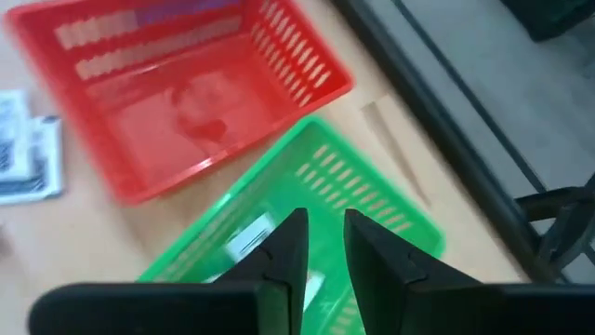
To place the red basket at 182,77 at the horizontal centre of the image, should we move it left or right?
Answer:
Right.
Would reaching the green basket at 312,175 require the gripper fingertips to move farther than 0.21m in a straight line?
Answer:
No.
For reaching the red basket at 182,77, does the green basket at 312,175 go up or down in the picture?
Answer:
Up.
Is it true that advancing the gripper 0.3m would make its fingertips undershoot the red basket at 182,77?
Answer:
No.
